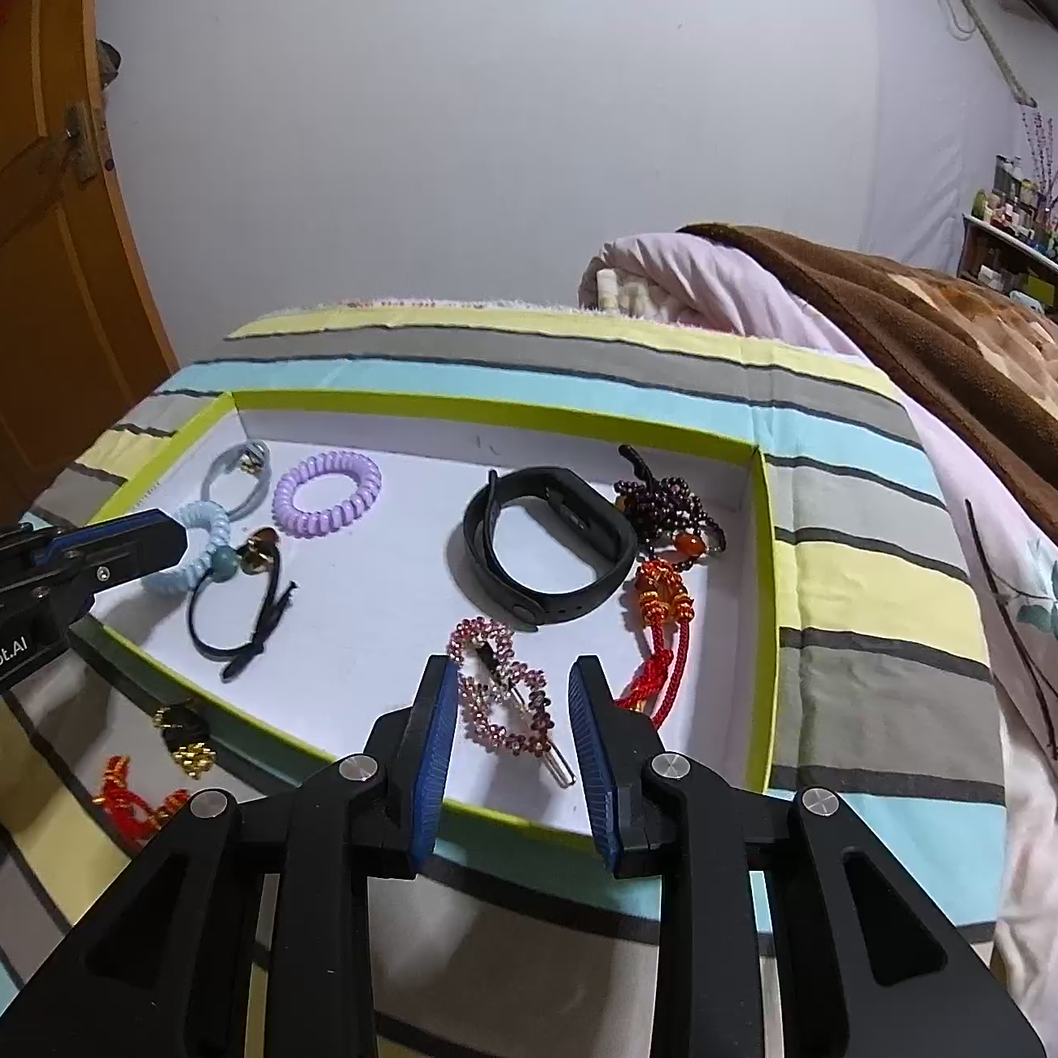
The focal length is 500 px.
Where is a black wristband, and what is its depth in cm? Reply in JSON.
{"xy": [596, 523], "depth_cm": 18.0}
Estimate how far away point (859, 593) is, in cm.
15.9
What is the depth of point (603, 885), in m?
0.110
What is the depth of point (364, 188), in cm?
93.3
